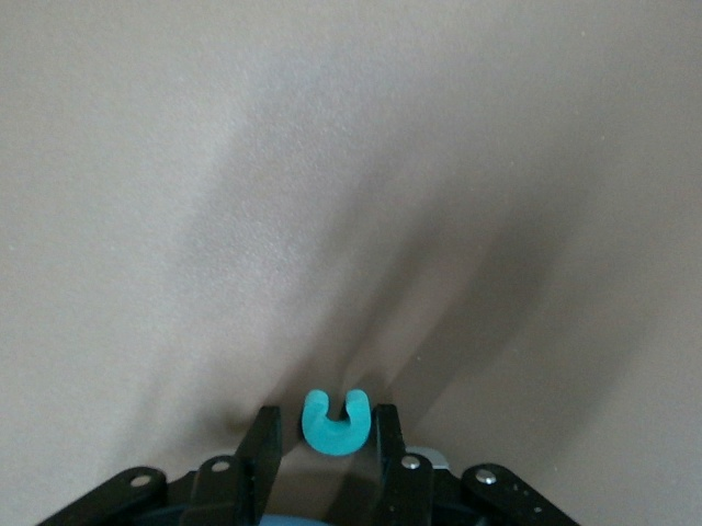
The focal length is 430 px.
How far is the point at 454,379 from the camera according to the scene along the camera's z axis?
154 millimetres

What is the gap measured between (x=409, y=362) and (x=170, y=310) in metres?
0.086

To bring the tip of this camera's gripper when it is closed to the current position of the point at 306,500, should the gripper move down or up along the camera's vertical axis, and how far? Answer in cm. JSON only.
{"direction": "down", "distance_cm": 2.5}

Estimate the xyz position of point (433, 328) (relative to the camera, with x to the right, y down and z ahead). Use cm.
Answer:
(2.8, 2.1, 15.1)

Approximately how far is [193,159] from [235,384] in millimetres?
79

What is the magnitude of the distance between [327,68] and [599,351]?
138 mm

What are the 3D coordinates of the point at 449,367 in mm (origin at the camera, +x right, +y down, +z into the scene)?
(34, 36, 153)

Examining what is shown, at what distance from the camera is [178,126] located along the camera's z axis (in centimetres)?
13.9

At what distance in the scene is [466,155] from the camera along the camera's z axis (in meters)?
0.143

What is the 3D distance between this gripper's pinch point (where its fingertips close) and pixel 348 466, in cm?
1.6

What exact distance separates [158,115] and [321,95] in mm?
54

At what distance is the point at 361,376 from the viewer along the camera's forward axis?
15.2 cm

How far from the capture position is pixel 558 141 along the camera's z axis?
14.3cm

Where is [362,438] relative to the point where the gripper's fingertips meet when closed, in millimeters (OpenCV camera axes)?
(13, -3, -17)

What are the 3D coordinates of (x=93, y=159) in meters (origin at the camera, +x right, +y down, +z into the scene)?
(-0.087, -0.036, 0.140)

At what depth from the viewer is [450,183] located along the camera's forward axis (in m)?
0.144

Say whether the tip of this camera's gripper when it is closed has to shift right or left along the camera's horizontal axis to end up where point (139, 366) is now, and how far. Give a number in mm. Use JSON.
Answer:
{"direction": "left", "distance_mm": 66}

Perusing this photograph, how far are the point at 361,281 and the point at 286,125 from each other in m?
0.058

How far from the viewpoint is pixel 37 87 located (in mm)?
136

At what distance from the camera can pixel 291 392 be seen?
15.3cm

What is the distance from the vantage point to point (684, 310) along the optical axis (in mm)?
152

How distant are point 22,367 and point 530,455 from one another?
0.187 metres
